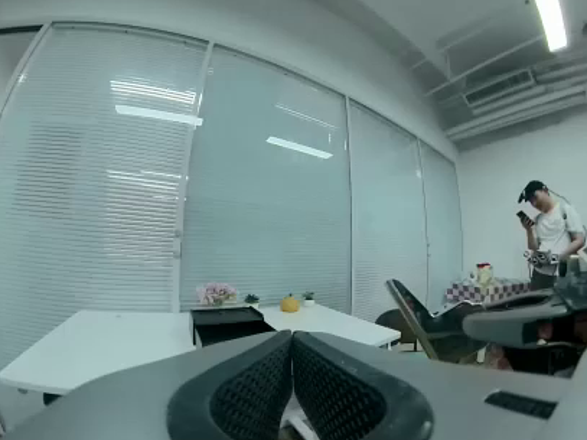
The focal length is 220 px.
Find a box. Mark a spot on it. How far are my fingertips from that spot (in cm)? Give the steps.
Where the fingertips would meet: pixel (299, 329), depth ≈ 11.0 cm
Box: pixel (230, 325), depth ≈ 66.1 cm
Forward = object depth - fingertip depth = 66.1 - 11.0 = 55.1 cm
Right of the fingertips ≈ -18.3 cm
Down from the fingertips ≈ 25.9 cm
Total distance = √(forward² + right² + down²) = √(55.1² + (-18.3)² + 25.9²) = 63.6 cm
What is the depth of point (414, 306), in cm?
21.4
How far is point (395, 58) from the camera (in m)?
2.134
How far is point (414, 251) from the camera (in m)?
1.761
